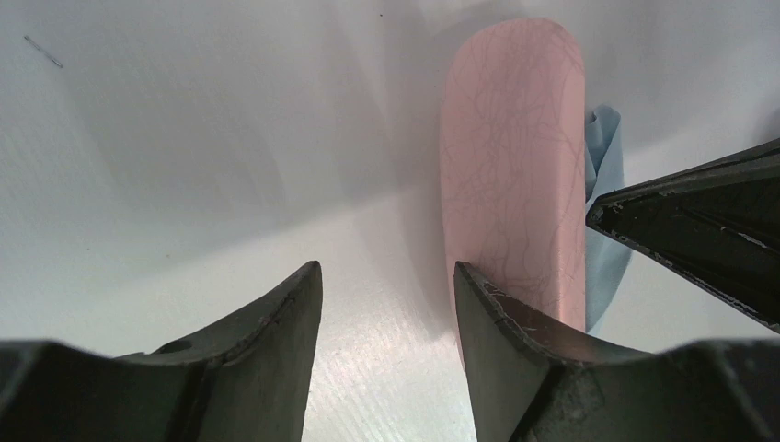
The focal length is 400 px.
In the gripper's forward direction, the gap from the tips to the pink case at column 512, row 105 measures 2.7 cm.
The light-blue cloth at column 608, row 255 is located 13.9 cm from the end effector's fingertips.
To line the gripper up with the pink case at column 512, row 105, it needs to move 4.0 cm right.
